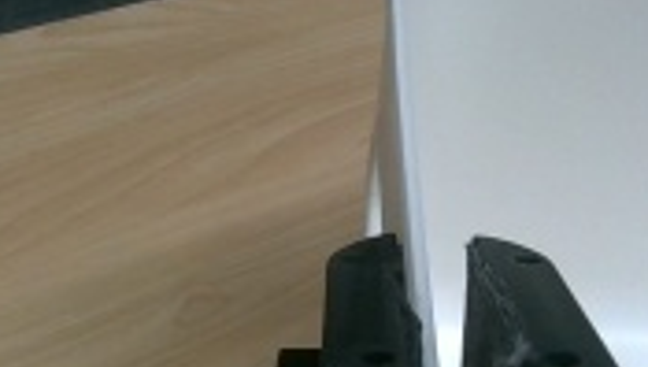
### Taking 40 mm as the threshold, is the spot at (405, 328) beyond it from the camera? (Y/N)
Y

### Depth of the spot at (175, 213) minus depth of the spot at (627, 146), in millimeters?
77 mm

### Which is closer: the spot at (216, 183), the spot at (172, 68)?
the spot at (216, 183)

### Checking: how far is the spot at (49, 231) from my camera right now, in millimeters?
293 mm

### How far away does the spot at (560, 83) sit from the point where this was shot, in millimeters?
216 mm

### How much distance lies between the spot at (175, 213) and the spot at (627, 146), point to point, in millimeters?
162 mm

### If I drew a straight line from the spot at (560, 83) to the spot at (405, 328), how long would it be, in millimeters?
148 mm

